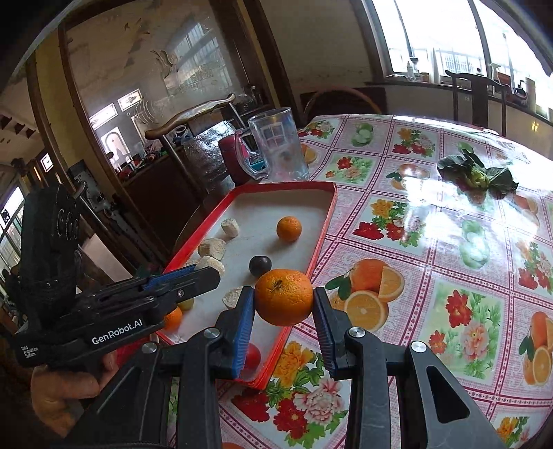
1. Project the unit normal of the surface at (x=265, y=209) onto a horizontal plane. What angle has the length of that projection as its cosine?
85°
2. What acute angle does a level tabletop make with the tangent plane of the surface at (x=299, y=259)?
0°
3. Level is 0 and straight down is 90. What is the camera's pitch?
37°
